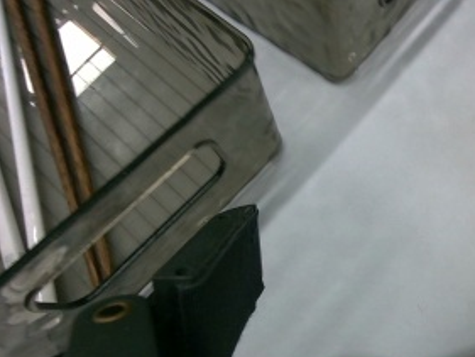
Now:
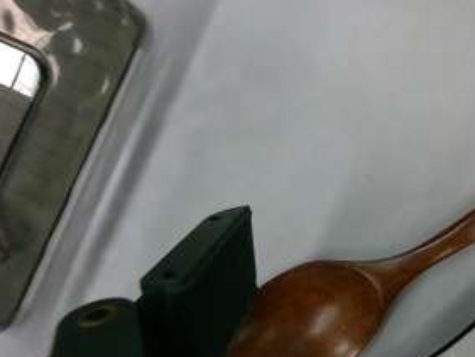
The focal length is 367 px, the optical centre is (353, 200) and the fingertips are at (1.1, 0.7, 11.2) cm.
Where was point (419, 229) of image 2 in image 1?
out of view
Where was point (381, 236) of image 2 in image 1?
out of view
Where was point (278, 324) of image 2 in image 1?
out of view
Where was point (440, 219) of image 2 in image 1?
[470, 355]
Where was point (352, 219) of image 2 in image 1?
[401, 337]
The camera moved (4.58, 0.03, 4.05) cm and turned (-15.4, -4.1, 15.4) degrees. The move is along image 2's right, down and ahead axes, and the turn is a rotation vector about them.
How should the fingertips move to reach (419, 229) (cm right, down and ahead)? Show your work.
Match in image 1: out of view, so can't triangulate
Depth by eye ≈ 13.8 cm
Right of the camera = (x - centre x) * depth / focal length = (419 - 353) * 13.8 / 367 = 2.5 cm
Down from the camera = (y - centre y) * depth / focal length = (229 - 200) * 13.8 / 367 = 1.1 cm
From the fingertips = (right, down, depth) - fingertips = (2.5, 1.1, 13.8) - (1.1, 0.7, 11.2) = (1.4, 0.4, 2.6) cm
If I closed now, would that point be between the fingertips? no
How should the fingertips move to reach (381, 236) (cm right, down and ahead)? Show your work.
Match in image 1: out of view, so can't triangulate
Depth by eye ≈ 14.0 cm
Right of the camera = (x - centre x) * depth / focal length = (381 - 353) * 14.0 / 367 = 1.1 cm
Down from the camera = (y - centre y) * depth / focal length = (236 - 200) * 14.0 / 367 = 1.4 cm
From the fingertips = (right, down, depth) - fingertips = (1.1, 1.4, 14.0) - (1.1, 0.7, 11.2) = (0.0, 0.7, 2.8) cm
If I closed now, would that point be between the fingertips? no
